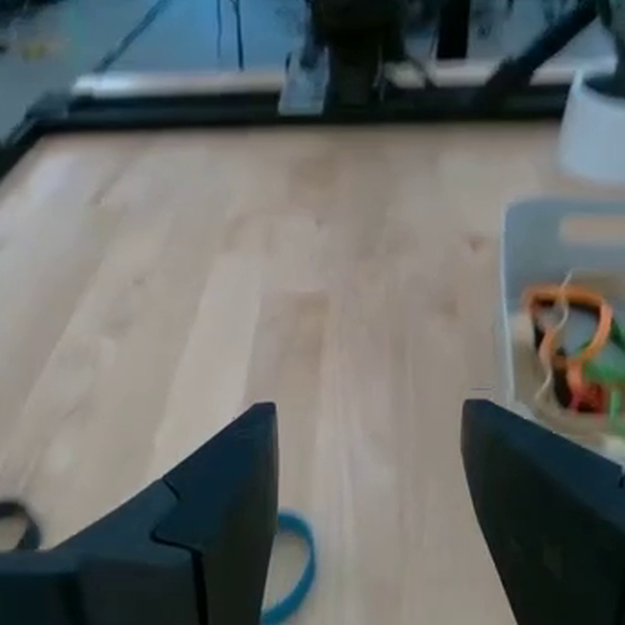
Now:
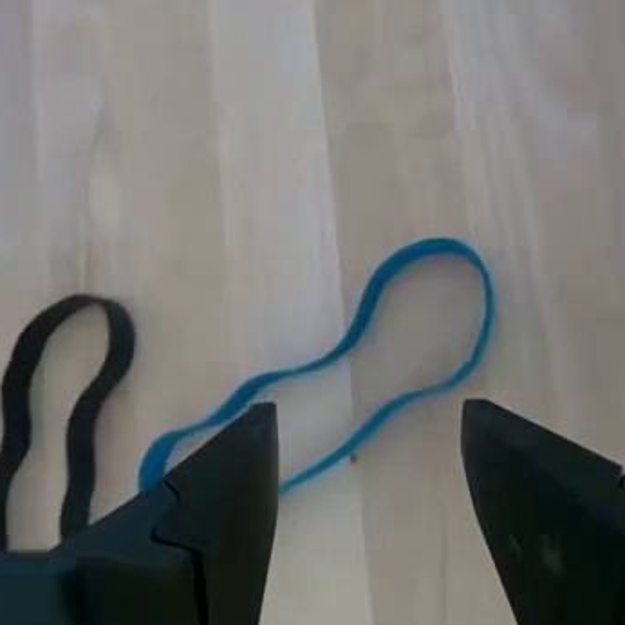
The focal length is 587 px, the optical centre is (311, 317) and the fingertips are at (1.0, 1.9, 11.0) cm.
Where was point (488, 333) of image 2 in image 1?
[308, 584]
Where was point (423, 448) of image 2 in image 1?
out of view
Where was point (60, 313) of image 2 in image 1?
out of view
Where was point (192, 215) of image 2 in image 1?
[122, 470]
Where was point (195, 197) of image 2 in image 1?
[129, 460]
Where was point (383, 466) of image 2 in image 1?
out of view
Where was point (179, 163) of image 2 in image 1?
[126, 437]
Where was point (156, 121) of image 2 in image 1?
[120, 410]
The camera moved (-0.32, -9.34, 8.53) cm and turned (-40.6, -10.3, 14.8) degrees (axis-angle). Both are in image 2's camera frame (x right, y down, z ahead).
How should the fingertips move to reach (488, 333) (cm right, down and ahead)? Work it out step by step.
In image 1: (308, 584)
Lens distortion: small
With the camera's turn undone = (308, 584) rotated by (40.6, 10.3, -14.8) degrees = (427, 129)
Disparity in y = 129 - 333 = -204 px
Pixels from centre = 129 - 317 = -188 px
Depth = (focal length × move down - pixels from centre × move ahead) / disparity = (587 × (-9.34) - (-188) × 8.53) / (-204) = (-5482.58 - (-1603.64)) / (-204) = -3878.94 / (-204) = 19.0 cm
Right of the camera = (x - centre x) × depth / focal length = (488 - 311) × 19.0 / 587 = 5.7 cm
Down from the camera = (y - centre y) × depth / focal length = (333 - 317) × 19.0 / 587 = 0.5 cm
Offset = (right, down, depth) - fingertips = (5.7, 0.5, 19.0) - (1.0, 1.9, 11.0) = (4.7, -1.4, 8.0) cm
Between the fingers? no
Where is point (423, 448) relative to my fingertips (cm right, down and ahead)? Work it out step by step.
In image 1: out of view, so can't triangulate
Estimated depth ≈ 19.7 cm
Right of the camera = (x - centre x) × depth / focal length = (423 - 311) × 19.7 / 587 = 3.8 cm
Down from the camera = (y - centre y) × depth / focal length = (448 - 317) × 19.7 / 587 = 4.4 cm
Offset = (right, down, depth) - fingertips = (3.8, 4.4, 19.7) - (1.0, 1.9, 11.0) = (2.8, 2.5, 8.7) cm
Between the fingers? no
